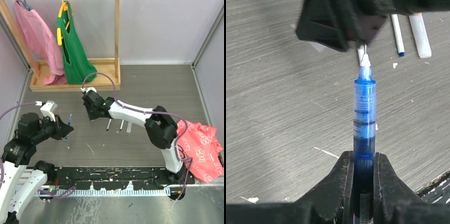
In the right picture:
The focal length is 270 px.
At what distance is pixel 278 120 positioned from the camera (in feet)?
1.15

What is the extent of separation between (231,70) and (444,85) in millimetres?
331

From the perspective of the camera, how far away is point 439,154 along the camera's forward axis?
422mm

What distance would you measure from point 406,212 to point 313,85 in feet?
1.14

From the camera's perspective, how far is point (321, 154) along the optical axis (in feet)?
1.18

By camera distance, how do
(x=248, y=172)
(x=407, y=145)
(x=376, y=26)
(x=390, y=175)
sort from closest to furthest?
(x=390, y=175), (x=376, y=26), (x=248, y=172), (x=407, y=145)

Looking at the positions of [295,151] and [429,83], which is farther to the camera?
[429,83]

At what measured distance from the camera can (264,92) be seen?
13.86 inches

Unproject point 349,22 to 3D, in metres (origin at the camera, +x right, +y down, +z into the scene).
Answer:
(0.010, -0.072, 0.223)

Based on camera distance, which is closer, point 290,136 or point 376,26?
point 376,26

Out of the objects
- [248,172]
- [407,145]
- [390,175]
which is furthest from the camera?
[407,145]

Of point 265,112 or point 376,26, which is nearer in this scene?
point 376,26

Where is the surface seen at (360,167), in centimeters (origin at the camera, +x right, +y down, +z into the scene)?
(1.0, 2.5, 11.9)

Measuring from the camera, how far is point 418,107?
0.43 m

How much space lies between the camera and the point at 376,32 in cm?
25.0

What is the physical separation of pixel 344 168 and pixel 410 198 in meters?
0.04

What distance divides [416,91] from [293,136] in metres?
0.21

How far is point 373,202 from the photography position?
0.256 ft

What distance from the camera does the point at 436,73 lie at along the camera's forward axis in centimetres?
45.2

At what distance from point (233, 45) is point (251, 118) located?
0.307ft

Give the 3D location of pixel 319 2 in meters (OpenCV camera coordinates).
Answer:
(-0.016, -0.098, 0.251)

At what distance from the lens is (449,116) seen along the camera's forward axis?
1.456 feet
